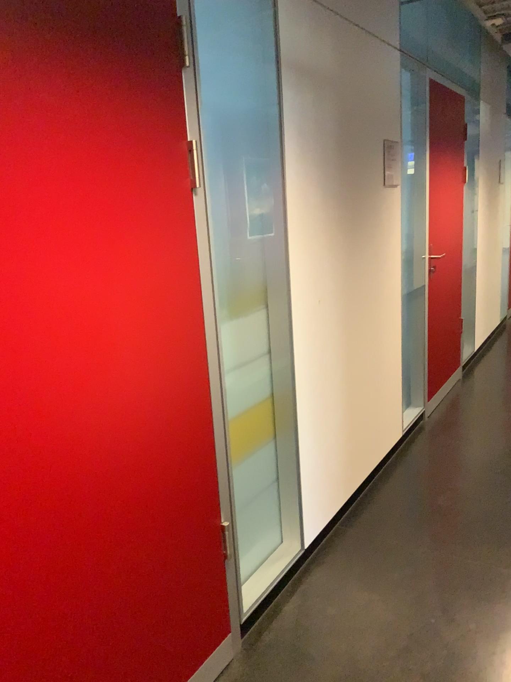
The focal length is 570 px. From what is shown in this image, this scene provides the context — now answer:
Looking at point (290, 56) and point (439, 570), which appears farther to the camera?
point (439, 570)

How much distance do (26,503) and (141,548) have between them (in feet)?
1.34

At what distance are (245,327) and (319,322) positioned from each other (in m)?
0.38

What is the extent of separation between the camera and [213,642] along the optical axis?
178cm

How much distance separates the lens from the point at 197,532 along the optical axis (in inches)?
66.3

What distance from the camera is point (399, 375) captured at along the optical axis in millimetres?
3248

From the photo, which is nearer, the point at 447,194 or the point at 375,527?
the point at 375,527

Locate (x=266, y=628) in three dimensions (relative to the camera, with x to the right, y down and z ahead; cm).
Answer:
(4, 104, 199)

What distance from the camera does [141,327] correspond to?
4.65 feet

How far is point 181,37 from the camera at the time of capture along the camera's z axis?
1452mm

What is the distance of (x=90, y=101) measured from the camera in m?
1.23

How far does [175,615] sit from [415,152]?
106 inches

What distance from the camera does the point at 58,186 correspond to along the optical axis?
1.17 metres

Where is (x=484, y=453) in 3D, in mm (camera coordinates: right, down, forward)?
(1290, 669, 3174)

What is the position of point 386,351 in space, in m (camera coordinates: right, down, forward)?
(0.71, 0.10, 3.05)

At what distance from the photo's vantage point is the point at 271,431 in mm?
2205

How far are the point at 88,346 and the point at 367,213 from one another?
1790 mm

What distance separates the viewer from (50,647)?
4.06ft

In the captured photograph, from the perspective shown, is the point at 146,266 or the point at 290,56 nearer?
the point at 146,266

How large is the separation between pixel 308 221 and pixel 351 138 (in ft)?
1.83

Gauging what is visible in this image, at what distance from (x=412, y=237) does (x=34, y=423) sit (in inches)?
104

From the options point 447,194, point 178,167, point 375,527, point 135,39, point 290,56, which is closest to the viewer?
point 135,39

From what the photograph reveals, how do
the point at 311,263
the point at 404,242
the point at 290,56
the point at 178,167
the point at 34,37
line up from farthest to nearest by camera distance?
the point at 404,242, the point at 311,263, the point at 290,56, the point at 178,167, the point at 34,37
